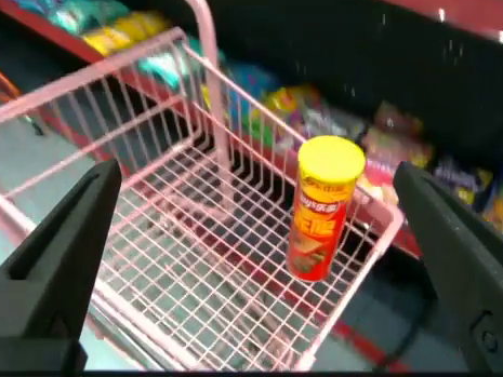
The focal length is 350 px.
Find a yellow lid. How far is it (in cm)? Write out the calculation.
Position in the image: (331, 156)
Endpoints: (299, 151), (364, 167)
Apparent size = sqrt((364 - 299)**2 + (167 - 151)**2) = 67 px
True size ~ 6.7 cm
Depth = focal length * true size / apparent size = 350 * 6.7 / 67 = 35.0 cm
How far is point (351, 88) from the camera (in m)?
0.89
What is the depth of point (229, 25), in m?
0.97
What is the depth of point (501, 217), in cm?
67.3
